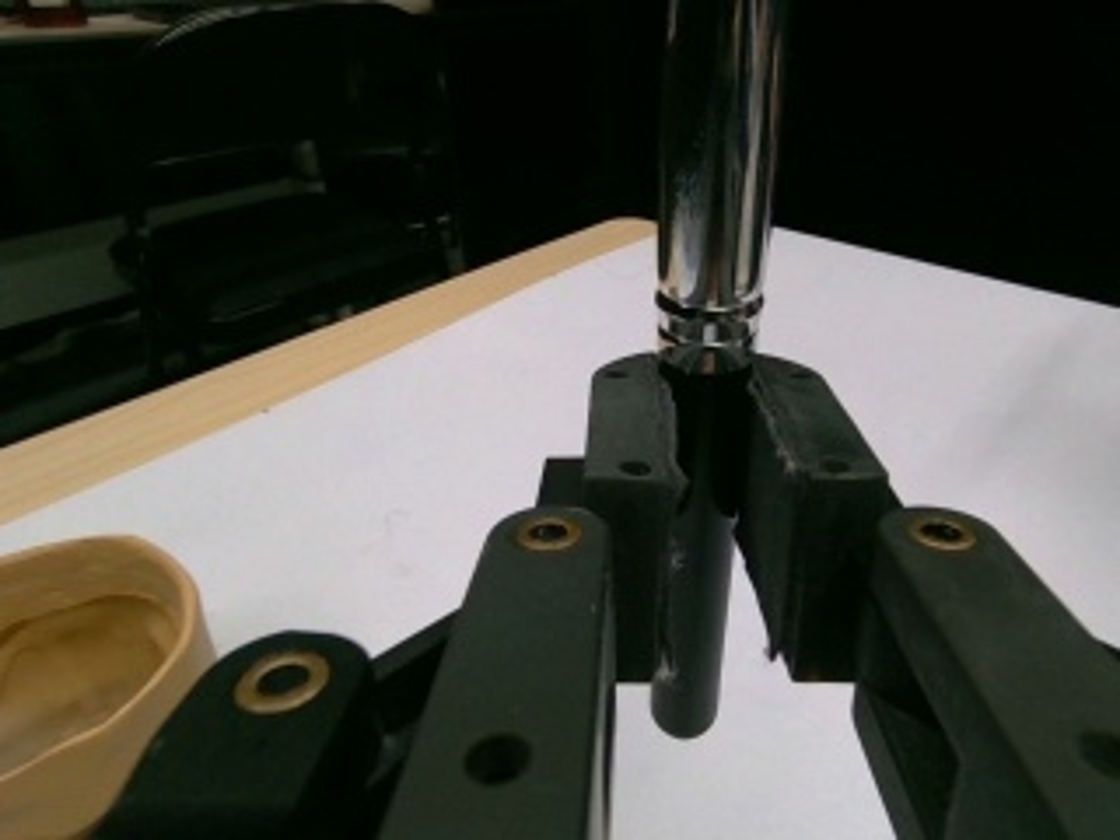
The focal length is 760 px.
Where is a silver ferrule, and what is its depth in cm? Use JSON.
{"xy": [719, 71], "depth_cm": 8.0}
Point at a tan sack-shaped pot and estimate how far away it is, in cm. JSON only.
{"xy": [61, 645], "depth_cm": 18.0}
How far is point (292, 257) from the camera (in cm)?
115.7
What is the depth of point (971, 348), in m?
0.43
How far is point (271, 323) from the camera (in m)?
1.08
